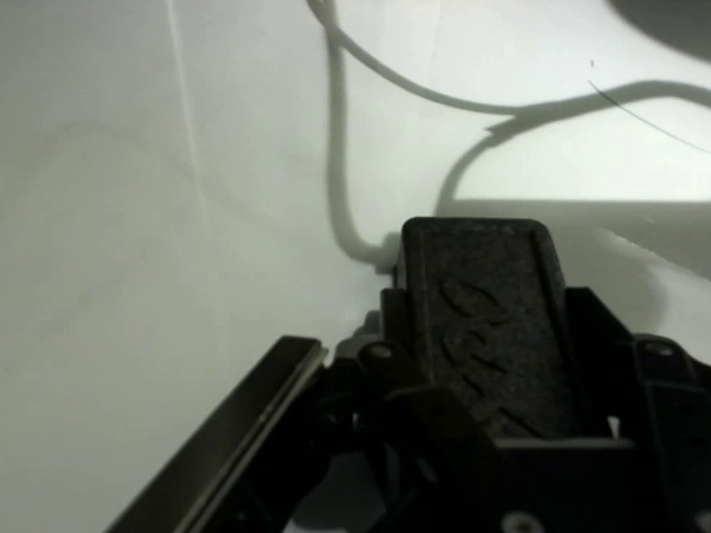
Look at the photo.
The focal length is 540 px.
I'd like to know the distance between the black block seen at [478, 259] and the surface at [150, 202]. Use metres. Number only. 0.162
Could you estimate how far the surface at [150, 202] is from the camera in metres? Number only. 0.254
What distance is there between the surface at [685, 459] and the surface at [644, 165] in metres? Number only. 0.254
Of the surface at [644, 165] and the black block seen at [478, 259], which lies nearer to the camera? black block seen at [478, 259]
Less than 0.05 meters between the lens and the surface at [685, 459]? No.
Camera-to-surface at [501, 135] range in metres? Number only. 0.301
